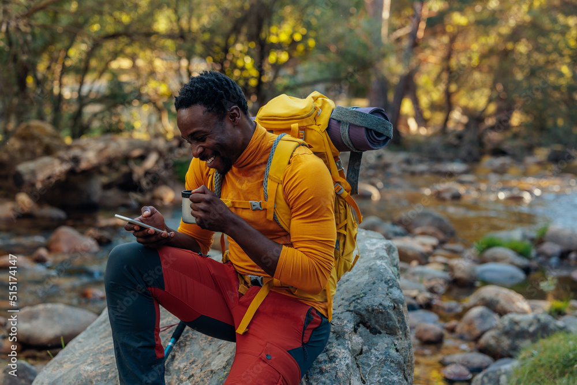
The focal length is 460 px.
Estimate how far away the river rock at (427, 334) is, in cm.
434.4
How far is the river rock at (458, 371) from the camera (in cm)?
375.8
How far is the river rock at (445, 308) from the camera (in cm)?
521.9
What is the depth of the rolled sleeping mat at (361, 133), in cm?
216.6
